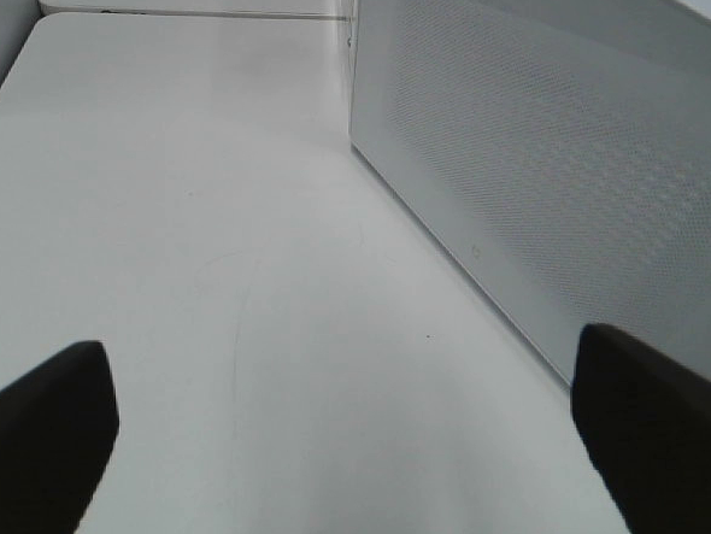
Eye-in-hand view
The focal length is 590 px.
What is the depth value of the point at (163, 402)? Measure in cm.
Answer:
approx. 37.7 cm
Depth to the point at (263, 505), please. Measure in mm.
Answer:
approx. 342 mm
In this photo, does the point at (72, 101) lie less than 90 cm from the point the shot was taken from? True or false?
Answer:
true
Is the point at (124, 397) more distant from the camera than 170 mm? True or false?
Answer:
true
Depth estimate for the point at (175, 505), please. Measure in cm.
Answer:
approx. 33.9 cm
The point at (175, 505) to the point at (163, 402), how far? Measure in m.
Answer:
approx. 0.065 m
